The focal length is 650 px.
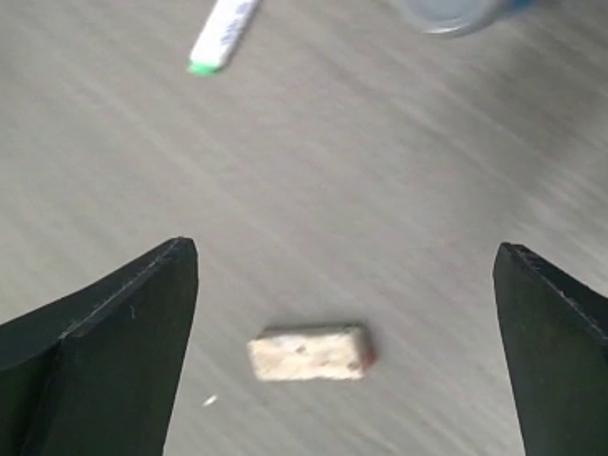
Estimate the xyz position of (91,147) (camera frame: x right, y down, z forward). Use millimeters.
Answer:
(-106, -40, 330)

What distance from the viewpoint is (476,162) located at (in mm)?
236

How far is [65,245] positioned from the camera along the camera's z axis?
1.188 feet

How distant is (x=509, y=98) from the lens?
0.22 m

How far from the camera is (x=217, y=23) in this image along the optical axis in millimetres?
261

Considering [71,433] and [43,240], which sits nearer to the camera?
[71,433]

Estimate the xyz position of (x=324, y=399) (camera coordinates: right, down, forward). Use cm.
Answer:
(1.0, 7.9, 30.7)

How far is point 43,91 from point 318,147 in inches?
6.22

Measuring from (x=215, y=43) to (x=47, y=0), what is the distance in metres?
0.11

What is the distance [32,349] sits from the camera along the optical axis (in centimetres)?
8.5

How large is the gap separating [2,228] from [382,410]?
241 mm

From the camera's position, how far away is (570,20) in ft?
0.67

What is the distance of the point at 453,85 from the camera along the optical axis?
0.23 metres

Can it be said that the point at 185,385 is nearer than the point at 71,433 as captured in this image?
No

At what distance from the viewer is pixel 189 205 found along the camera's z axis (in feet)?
1.02

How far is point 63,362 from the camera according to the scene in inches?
3.39

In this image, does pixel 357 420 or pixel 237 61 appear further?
pixel 357 420

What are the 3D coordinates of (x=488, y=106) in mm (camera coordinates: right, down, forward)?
(67, -44, 227)

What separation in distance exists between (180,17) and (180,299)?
0.582 ft

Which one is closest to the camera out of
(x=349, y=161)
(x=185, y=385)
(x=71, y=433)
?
(x=71, y=433)

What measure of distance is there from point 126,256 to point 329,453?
0.14 meters

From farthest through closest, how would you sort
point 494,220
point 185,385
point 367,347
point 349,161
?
point 185,385 → point 367,347 → point 349,161 → point 494,220

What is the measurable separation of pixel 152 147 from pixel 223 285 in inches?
2.88
